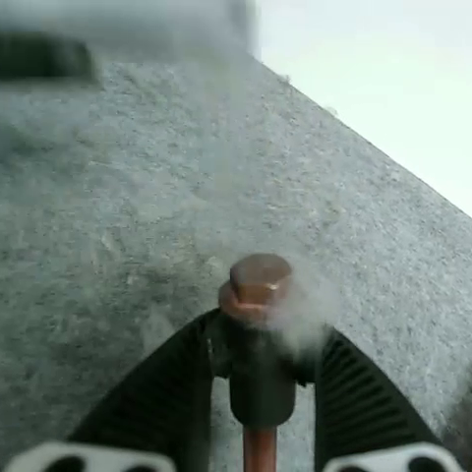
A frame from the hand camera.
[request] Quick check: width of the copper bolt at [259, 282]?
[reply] 1.5 cm
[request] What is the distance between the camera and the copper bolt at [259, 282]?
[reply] 11.1 cm
